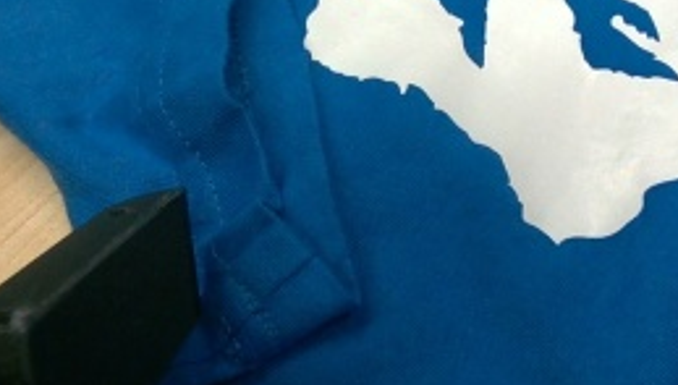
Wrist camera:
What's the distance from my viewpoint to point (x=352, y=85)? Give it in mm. The distance between the lens and point (x=352, y=85) is 111 mm.
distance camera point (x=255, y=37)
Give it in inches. The distance between the lens and point (x=255, y=37) is 4.3 in.
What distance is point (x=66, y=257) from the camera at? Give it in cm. Measured from the camera, point (x=66, y=257) is 6.9 cm away.
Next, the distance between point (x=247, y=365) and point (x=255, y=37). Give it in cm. The 3D distance between point (x=247, y=365) and point (x=255, y=37) comes to 5.9 cm.
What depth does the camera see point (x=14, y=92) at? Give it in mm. Point (x=14, y=92) is at a depth of 110 mm.
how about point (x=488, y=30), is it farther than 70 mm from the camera Yes
